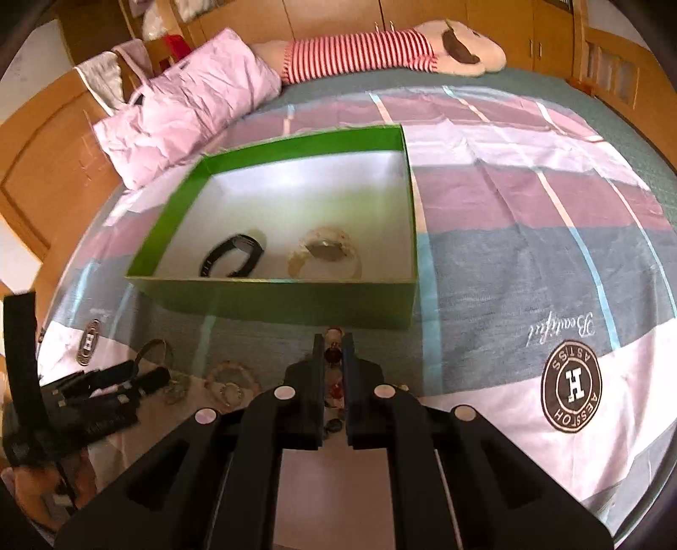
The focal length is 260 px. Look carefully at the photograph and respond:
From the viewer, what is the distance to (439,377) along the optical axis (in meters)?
0.172

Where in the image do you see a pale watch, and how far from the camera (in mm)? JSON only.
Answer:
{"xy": [326, 250], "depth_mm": 229}

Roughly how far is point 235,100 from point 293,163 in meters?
0.447

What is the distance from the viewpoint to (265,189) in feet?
1.121

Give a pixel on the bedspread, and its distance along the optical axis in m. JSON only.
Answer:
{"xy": [529, 262], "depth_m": 0.201}

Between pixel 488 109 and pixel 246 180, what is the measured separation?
1.661ft

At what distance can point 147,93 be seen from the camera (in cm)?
40.5

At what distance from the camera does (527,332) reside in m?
0.169

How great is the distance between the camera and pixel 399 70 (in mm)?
657

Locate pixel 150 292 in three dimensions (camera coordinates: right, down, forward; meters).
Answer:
(-0.190, 0.017, 0.221)

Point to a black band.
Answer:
[233,254]

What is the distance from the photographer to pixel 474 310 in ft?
0.636

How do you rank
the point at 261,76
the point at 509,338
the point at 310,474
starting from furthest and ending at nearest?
the point at 261,76
the point at 509,338
the point at 310,474

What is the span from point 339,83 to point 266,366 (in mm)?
793

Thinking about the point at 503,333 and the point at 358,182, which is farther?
the point at 358,182

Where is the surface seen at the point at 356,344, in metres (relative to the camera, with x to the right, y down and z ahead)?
(0.018, 0.054, 0.202)

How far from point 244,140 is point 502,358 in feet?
1.901

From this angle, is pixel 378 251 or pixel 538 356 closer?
pixel 538 356

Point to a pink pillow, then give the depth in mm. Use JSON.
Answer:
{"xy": [186, 106], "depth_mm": 460}

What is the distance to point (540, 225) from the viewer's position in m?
0.221

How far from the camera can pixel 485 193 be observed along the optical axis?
261 mm

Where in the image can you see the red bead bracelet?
(333,356)
